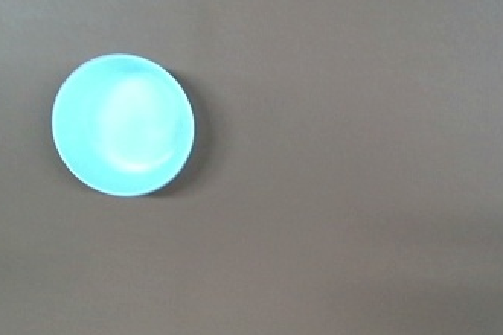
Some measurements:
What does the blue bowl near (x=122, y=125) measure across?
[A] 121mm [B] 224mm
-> [A]
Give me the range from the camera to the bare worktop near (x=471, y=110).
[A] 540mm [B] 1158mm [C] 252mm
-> [A]
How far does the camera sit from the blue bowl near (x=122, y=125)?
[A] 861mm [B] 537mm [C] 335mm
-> [B]
